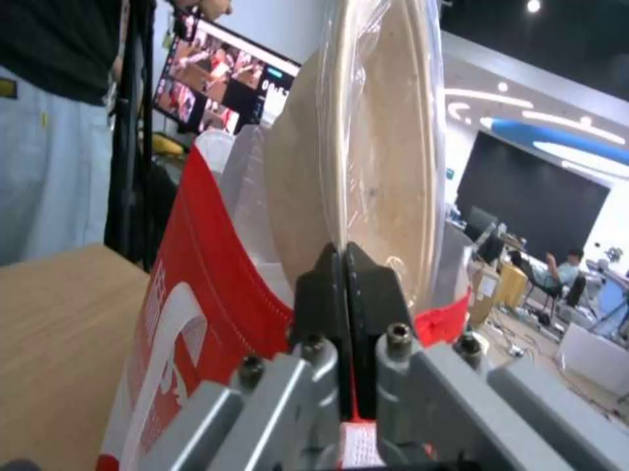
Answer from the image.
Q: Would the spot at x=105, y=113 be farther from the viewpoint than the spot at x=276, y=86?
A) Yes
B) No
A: B)
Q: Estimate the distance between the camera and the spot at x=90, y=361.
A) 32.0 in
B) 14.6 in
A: B)
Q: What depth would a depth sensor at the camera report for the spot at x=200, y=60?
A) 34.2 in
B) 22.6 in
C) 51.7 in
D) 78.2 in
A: C)
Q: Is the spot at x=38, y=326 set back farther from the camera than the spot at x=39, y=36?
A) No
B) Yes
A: A)
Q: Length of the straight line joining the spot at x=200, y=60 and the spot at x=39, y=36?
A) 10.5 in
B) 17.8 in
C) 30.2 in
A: C)
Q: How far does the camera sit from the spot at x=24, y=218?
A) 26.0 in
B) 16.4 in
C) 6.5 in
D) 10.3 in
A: A)
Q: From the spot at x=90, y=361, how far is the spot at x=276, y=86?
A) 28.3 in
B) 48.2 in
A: B)
